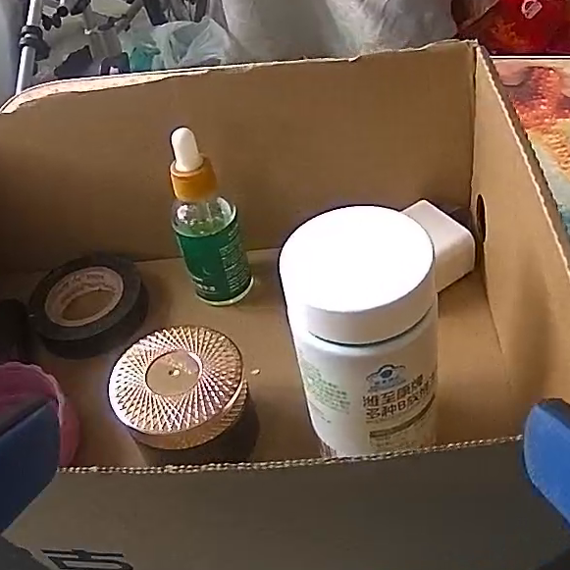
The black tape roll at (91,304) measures 6.3 cm across.
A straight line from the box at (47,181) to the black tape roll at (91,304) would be 7.2 cm long.
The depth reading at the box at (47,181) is 38.7 cm.
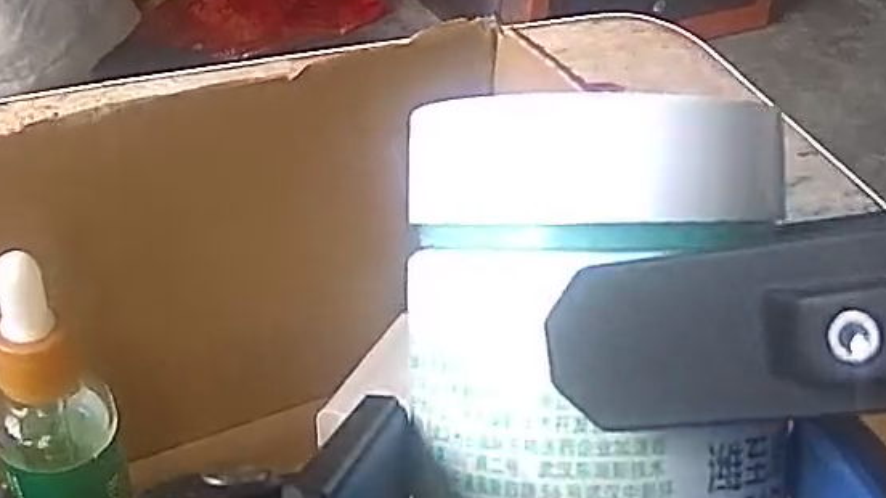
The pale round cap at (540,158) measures 1.3 cm across.
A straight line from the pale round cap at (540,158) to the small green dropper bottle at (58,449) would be 19.4 cm long.
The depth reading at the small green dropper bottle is 25.4 cm.
